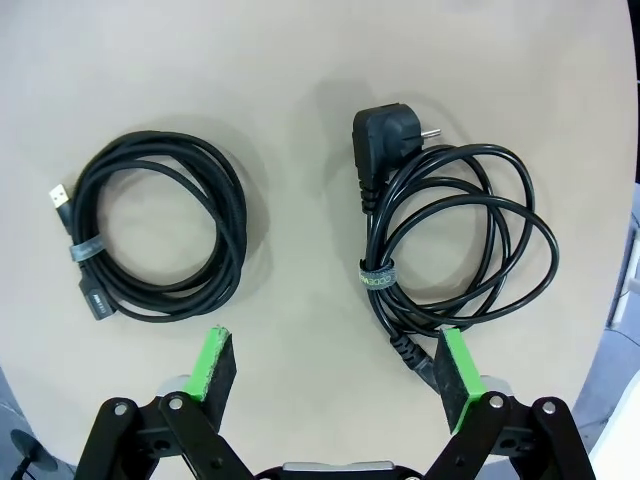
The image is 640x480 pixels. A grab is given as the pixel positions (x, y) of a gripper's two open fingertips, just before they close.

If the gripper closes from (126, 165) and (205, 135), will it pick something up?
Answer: No

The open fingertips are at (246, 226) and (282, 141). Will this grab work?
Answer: No

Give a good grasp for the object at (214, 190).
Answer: [[151, 262], [173, 330]]

